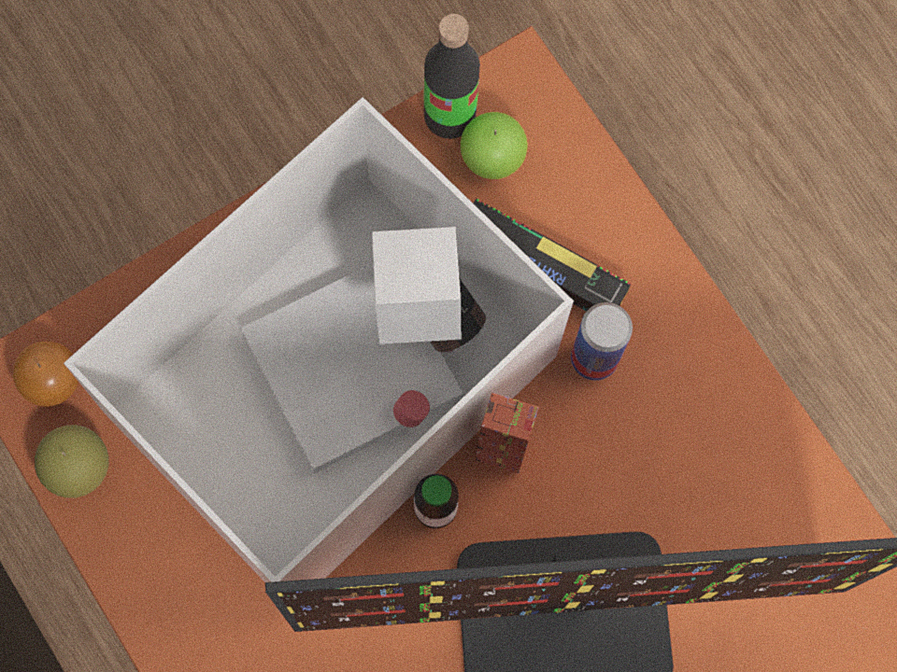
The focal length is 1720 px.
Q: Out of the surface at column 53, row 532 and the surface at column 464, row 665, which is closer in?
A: surface at column 464, row 665
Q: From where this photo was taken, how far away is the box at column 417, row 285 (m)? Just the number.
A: 1.68
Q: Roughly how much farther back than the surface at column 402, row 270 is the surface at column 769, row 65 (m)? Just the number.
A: 1.01
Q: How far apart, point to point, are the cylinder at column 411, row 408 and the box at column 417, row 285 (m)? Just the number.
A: 0.20
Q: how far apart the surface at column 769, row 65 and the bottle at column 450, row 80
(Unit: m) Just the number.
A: 1.01
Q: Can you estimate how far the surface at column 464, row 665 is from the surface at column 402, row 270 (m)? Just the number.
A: 0.43
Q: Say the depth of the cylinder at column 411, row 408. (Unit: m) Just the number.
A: 1.83
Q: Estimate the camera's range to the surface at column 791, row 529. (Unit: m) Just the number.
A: 1.86
